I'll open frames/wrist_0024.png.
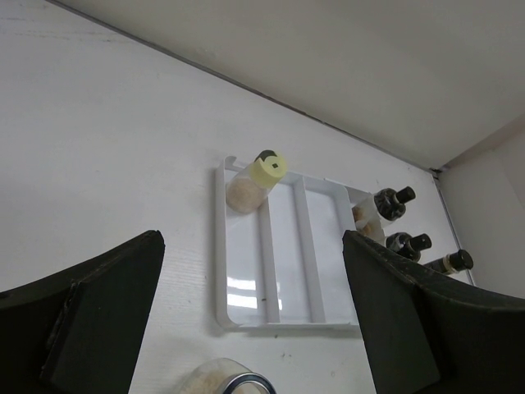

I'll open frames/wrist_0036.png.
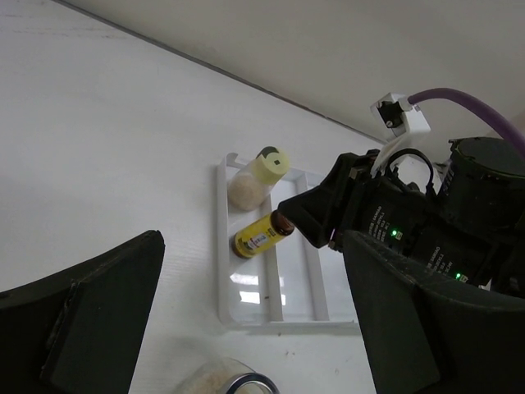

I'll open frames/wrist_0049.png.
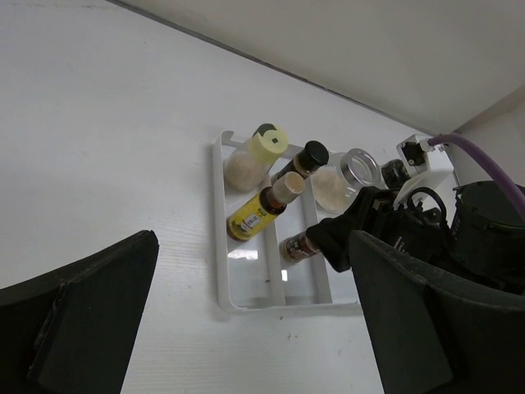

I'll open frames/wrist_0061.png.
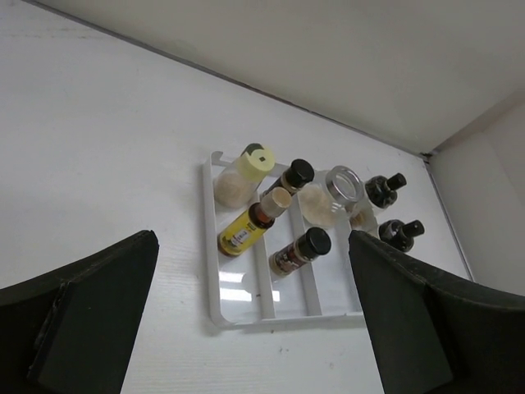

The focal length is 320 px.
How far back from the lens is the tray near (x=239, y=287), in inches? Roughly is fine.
18
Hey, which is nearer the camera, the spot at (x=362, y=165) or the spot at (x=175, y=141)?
spot at (x=175, y=141)
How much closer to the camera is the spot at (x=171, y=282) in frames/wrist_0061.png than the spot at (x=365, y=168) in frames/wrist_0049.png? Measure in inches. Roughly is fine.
3
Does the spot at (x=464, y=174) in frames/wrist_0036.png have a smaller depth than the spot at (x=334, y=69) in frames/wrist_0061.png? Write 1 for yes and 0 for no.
1
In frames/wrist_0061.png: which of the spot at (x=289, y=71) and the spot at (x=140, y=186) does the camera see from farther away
spot at (x=289, y=71)
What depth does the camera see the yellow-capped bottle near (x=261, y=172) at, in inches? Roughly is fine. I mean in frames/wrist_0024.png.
18
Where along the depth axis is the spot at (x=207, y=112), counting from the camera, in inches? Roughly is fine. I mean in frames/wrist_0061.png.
23
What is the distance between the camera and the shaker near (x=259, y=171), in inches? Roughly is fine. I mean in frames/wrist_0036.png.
18
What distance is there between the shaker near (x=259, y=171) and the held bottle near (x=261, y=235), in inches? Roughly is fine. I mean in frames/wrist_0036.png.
4
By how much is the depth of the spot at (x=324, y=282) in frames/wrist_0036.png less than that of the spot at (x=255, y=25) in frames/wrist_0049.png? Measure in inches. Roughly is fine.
4
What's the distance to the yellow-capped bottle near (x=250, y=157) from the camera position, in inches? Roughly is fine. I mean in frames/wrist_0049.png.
17
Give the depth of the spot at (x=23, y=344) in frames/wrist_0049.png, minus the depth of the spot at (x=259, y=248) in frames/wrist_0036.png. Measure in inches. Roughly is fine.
-15
